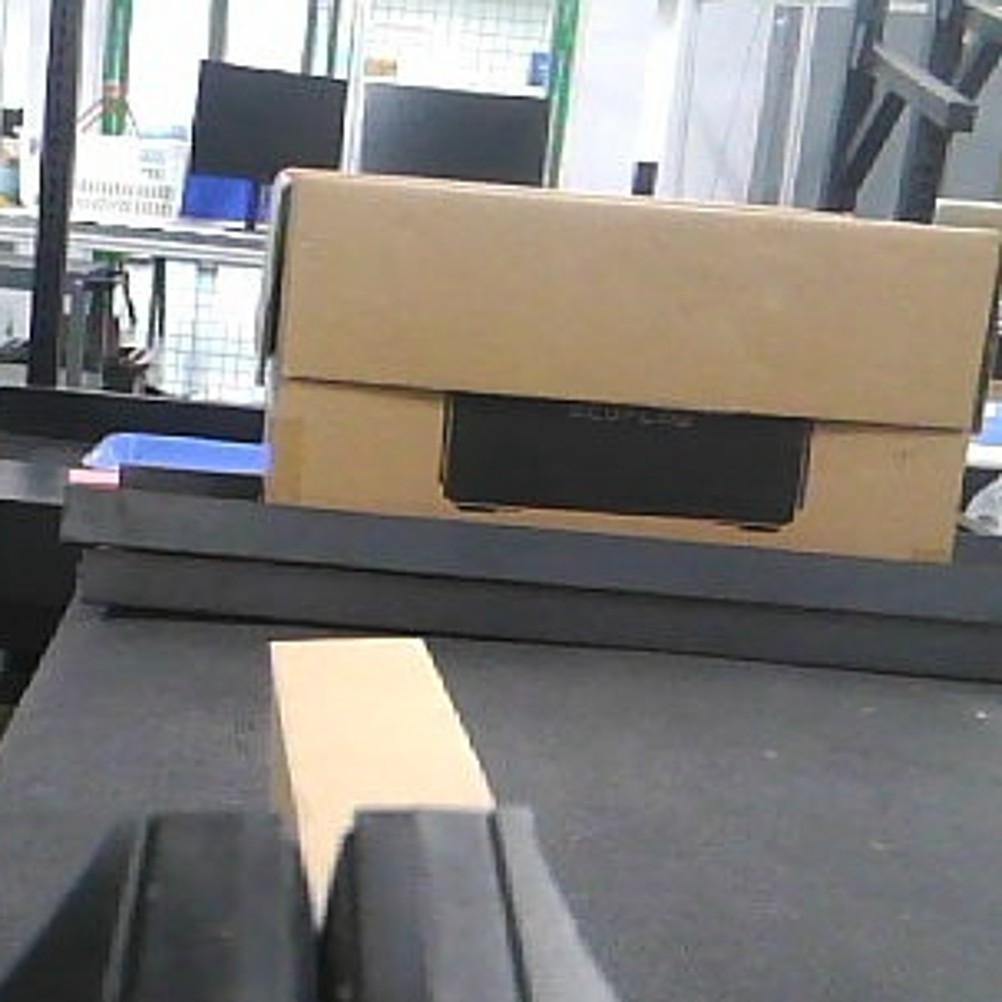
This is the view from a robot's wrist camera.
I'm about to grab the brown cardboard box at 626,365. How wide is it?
Roughly 0.226 meters
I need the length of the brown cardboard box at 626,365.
Roughly 0.471 meters
